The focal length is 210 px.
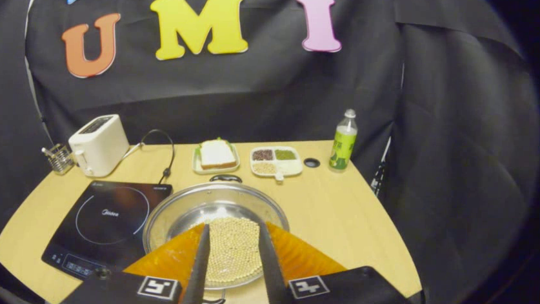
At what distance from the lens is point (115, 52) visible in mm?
569

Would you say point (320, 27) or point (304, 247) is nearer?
point (304, 247)

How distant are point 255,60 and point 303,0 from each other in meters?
0.373

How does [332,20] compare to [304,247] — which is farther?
[332,20]

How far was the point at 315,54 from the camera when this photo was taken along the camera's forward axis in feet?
2.468

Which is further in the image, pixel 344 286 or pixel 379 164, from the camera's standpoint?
pixel 379 164

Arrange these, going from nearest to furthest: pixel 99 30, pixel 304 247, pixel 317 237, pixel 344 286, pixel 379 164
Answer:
pixel 344 286
pixel 304 247
pixel 317 237
pixel 99 30
pixel 379 164

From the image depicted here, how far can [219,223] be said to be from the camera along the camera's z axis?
0.425m

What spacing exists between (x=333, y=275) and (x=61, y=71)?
45.28 inches

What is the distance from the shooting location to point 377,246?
38.7 centimetres

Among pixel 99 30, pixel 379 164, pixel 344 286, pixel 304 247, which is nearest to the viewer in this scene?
pixel 344 286

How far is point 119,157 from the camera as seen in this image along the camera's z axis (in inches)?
24.41

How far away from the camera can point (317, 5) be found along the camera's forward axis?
633 millimetres

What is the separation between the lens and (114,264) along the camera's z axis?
0.252m

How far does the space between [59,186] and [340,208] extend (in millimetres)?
916

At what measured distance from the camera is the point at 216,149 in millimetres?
684

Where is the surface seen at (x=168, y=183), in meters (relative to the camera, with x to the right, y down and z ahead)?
(-0.302, 0.111, 0.565)

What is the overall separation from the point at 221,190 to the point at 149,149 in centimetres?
47.4

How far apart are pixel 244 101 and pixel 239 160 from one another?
0.965ft

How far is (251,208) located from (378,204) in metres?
0.352

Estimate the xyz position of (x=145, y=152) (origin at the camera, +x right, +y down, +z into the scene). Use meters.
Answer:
(-0.481, 0.006, 0.707)

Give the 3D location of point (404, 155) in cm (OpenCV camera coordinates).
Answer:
(63.8, 2.3, 82.9)

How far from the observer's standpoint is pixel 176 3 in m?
0.542
